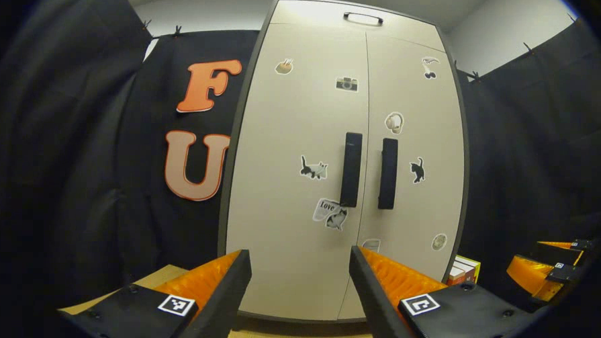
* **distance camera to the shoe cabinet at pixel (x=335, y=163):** 40.9 centimeters
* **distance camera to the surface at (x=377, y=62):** 42.0 centimeters
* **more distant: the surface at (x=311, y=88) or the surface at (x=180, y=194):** the surface at (x=180, y=194)
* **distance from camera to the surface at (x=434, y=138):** 40.9 centimeters
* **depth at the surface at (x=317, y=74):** 42.6 centimeters
